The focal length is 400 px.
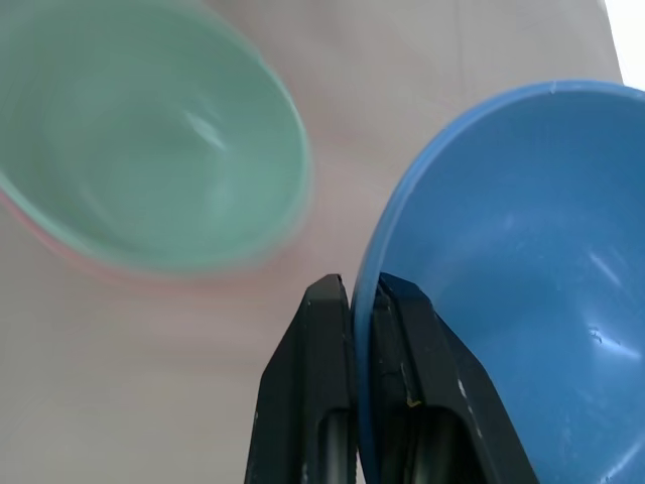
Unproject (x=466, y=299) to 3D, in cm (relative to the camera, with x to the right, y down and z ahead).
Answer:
(4.5, 1.8, 12.0)

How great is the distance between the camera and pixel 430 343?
66 millimetres

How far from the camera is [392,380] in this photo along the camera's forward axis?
0.204 feet

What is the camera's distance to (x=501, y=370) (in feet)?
0.400

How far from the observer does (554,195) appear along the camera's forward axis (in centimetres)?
12.4

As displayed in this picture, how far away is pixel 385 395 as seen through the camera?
0.062 metres

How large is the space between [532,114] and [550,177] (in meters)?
0.032

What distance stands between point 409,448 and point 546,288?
0.300 feet

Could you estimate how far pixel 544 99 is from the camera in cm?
9.3

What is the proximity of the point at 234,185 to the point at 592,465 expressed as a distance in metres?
0.205

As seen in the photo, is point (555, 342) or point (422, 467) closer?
point (422, 467)

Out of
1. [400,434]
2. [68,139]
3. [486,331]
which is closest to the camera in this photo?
[400,434]

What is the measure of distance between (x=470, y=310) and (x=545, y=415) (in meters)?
0.042

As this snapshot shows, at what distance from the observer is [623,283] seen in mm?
133

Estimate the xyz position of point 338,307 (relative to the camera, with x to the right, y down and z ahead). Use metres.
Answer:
(0.004, 0.012, 0.072)

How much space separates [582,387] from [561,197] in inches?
2.46

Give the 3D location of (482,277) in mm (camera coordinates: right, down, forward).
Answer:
(51, 11, 121)

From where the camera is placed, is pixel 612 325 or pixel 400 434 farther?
pixel 612 325

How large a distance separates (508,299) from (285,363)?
0.088m

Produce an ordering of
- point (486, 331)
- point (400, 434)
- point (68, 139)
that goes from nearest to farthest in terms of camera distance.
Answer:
point (400, 434), point (486, 331), point (68, 139)

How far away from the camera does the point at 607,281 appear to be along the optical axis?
0.132 metres

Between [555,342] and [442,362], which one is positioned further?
[555,342]

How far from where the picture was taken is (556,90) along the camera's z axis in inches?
3.61
